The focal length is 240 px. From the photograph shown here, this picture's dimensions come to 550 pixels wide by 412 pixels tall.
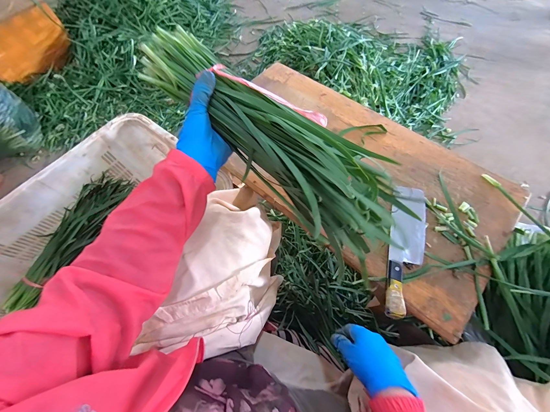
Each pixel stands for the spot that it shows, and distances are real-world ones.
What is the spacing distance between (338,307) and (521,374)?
0.372 metres

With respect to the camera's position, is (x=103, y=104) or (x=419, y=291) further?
(x=103, y=104)

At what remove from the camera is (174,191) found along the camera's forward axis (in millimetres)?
305

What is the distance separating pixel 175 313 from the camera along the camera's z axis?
38.7cm

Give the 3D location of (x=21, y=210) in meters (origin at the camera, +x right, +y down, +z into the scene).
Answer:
(-0.680, 0.012, 0.638)

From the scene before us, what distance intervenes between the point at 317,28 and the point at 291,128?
1.067 metres

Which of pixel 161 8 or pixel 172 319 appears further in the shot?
pixel 161 8

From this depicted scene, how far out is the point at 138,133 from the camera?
76.2 centimetres

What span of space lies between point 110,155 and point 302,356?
786mm

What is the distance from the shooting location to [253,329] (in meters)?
0.438

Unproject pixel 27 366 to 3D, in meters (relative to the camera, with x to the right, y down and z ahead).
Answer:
(-0.195, 0.127, 0.188)

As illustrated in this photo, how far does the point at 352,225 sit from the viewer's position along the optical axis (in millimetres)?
301

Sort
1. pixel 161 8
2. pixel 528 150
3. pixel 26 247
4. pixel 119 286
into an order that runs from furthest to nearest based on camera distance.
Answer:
pixel 161 8
pixel 528 150
pixel 26 247
pixel 119 286

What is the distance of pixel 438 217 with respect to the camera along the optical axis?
0.502 metres

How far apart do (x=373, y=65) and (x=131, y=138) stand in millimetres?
980

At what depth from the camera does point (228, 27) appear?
1510 mm

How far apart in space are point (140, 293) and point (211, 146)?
0.208m

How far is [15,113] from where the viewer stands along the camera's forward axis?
3.466 feet

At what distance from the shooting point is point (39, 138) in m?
1.153

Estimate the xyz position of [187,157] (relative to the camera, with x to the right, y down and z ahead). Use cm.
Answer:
(-11.6, -6.5, 31.5)

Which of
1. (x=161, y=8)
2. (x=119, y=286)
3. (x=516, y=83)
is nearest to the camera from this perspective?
(x=119, y=286)

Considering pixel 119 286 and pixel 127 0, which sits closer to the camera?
pixel 119 286

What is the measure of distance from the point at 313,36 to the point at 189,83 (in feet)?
3.255
